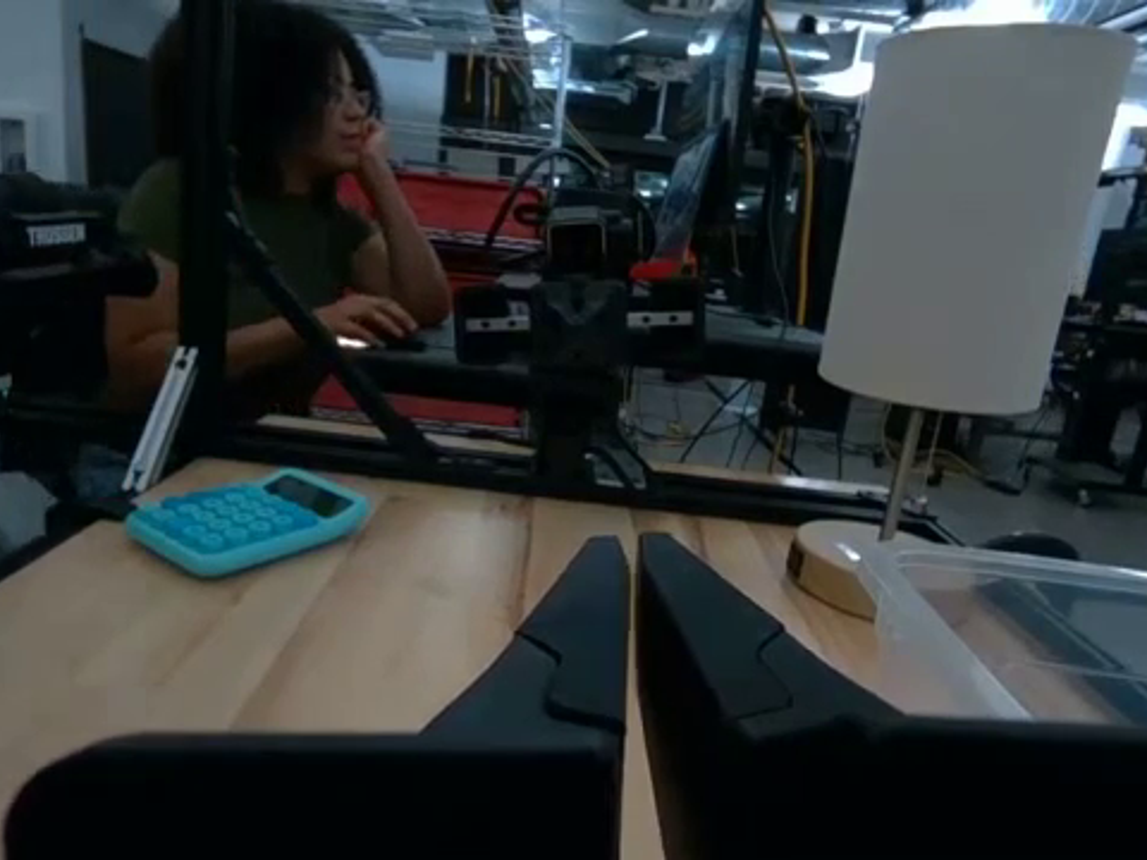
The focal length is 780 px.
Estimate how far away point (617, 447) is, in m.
0.789
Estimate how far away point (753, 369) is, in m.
1.064
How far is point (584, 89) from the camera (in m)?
4.748
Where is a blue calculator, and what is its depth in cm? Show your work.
Pixel: (223, 529)
Edge pixels: (149, 549), (360, 496)
Apparent size = sqrt((360 - 149)^2 + (549 - 496)^2) = 218 px
Real size ≈ 16.0 cm
Depth = focal length * real size / apparent size = 780 * 16.0 / 218 = 57.2 cm
